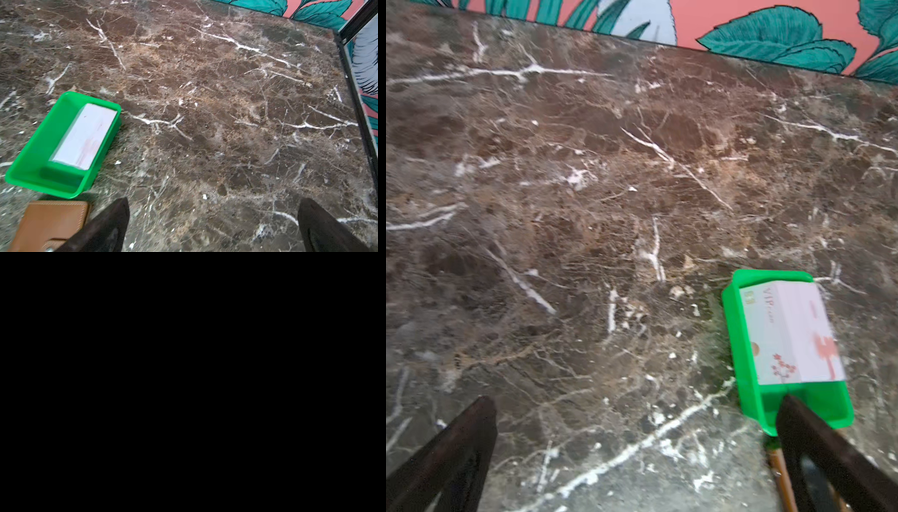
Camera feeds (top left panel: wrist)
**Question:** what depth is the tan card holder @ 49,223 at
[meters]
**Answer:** 0.222

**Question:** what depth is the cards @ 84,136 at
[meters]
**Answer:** 0.242

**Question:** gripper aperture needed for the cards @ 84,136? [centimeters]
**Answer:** 5.3

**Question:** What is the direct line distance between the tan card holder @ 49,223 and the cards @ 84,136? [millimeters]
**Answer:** 110

